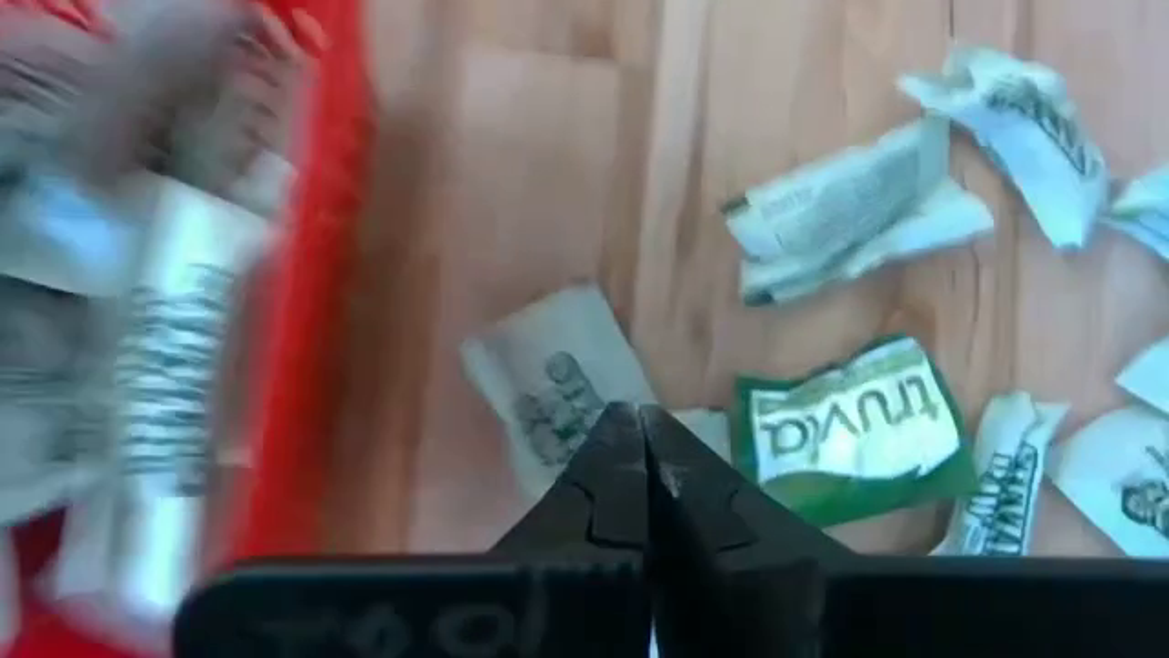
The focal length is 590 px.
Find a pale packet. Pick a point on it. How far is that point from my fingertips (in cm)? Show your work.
Where the fingertips would meet: pixel (644, 438), depth ≈ 11.0 cm
Pale packet: pixel (547, 382), depth ≈ 13.2 cm
Forward = object depth - fingertip depth = 13.2 - 11.0 = 2.2 cm
Right of the fingertips ≈ -1.9 cm
Down from the fingertips ≈ -0.9 cm
Distance = sqrt(forward^2 + right^2 + down^2) = sqrt(2.2^2 + (-1.9)^2 + (-0.9)^2) = 3.0 cm
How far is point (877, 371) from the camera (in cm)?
13.5
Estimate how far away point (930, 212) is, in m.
0.136
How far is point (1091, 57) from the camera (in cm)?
14.9
